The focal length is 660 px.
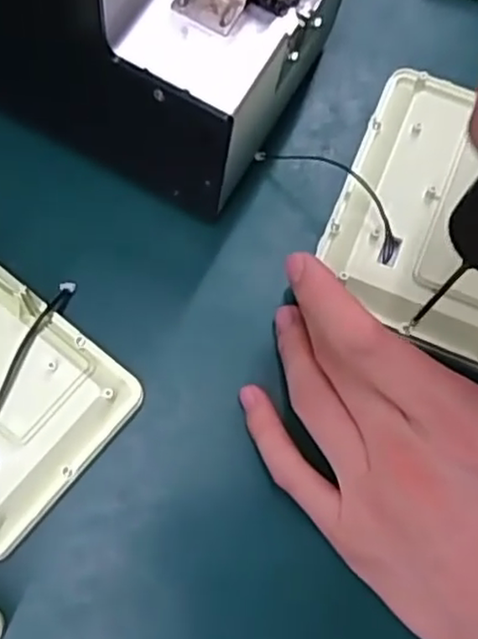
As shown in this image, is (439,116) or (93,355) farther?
(439,116)

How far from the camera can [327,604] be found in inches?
10.66

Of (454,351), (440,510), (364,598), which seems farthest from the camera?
(454,351)

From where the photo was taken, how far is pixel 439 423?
0.25 m

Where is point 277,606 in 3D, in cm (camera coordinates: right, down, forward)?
(1.6, 12.1, 27.1)

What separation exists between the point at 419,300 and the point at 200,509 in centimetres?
13.6

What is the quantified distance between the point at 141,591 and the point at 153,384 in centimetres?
9.0

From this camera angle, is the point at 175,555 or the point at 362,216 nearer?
the point at 175,555

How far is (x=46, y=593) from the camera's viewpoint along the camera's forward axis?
0.26 meters

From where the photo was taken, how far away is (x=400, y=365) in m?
0.25

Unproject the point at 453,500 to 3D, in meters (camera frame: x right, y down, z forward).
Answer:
(0.077, 0.066, 0.242)

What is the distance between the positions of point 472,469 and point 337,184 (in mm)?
161

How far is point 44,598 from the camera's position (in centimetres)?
25.9

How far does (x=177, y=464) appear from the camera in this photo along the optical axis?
0.939ft

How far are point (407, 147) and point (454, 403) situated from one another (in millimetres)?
143

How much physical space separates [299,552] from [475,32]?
29.7 centimetres

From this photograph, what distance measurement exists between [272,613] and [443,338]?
0.468ft

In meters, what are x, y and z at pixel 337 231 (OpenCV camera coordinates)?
(0.045, -0.040, 0.324)

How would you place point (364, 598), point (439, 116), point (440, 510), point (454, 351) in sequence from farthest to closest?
point (439, 116)
point (454, 351)
point (364, 598)
point (440, 510)

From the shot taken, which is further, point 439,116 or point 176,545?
point 439,116

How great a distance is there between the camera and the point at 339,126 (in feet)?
1.18

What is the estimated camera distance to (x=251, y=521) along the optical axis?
282 mm

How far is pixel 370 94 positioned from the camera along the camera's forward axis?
0.37 metres
